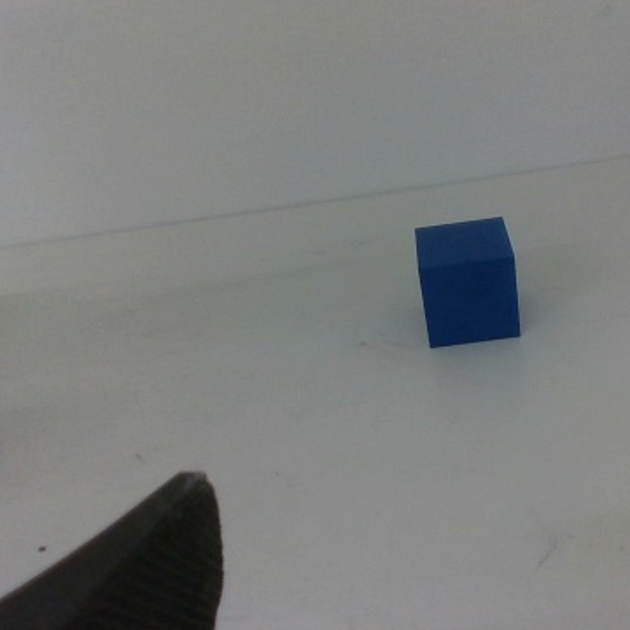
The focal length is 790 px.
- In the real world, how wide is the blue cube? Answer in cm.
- The breadth of the blue cube is about 5.0 cm.
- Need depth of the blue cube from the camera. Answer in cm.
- The camera depth at the blue cube is 41.4 cm.
